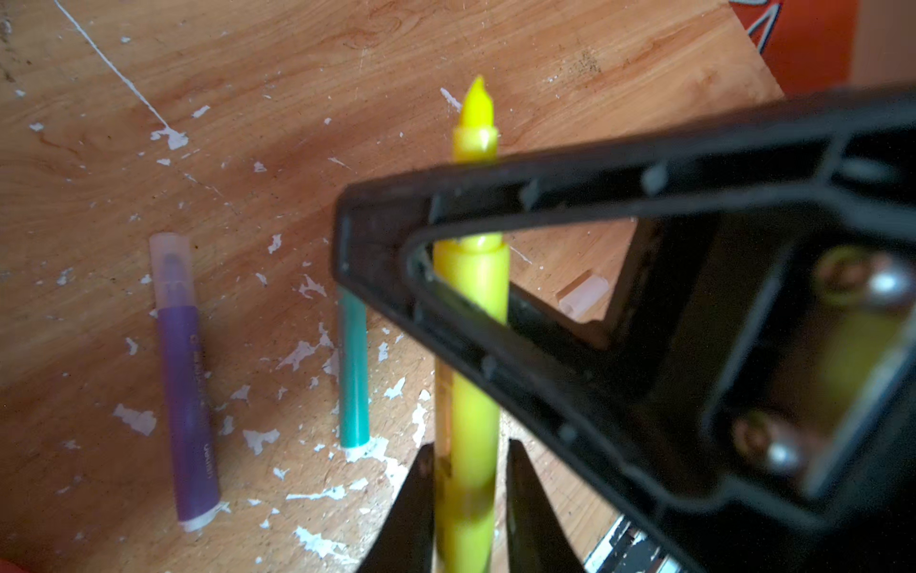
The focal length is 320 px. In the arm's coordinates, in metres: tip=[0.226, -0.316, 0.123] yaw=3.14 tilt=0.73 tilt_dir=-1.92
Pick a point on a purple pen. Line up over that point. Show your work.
Purple pen: at (170, 247)
Spot straight below the gripper: (410, 403)
Offset right in the picture ≈ -0.127 m
Offset up in the picture ≈ 0.079 m
Picture right, in the arm's axes = (cos(yaw), sin(yaw)) = (cos(3.14), sin(3.14)) = (-1.000, 0.002)
Picture up, in the arm's axes = (-sin(yaw), cos(yaw)) = (-0.002, -1.000)
Move = offset right × picture right + offset up × picture up = -0.127 × (-1.000, 0.002) + 0.079 × (-0.002, -1.000) = (0.127, -0.079) m
Target = tip + move = (0.226, -0.316) + (0.127, -0.079) = (0.353, -0.395) m
Length of the move = √(0.127² + (-0.079)²) = 0.150 m
Already lined up (within 0.02 m)? 0.150 ≥ 0.02, so no
